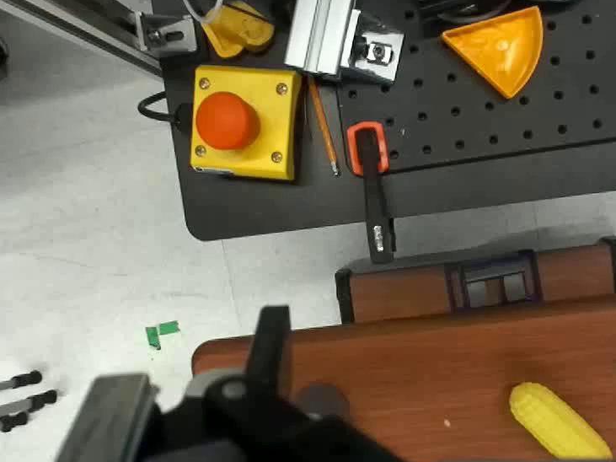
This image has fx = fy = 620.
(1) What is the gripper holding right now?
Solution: Nothing that can be seen.
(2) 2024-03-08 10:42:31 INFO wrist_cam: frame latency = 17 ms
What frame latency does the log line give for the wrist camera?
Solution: The log line gives a frame latency of 17 ms.
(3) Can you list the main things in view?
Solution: There is a dark tabletop with holes, a yellow box with a red button, a pencil, a black and orange tool, an orange tray, metal parts, a brown wooden surface, a yellow corn-shaped object and bits of green tape on a pale floor.
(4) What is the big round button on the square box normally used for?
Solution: It is normally used to stop a machine quickly in an emergency.
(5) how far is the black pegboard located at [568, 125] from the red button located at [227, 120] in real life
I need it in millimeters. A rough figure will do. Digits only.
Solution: 253
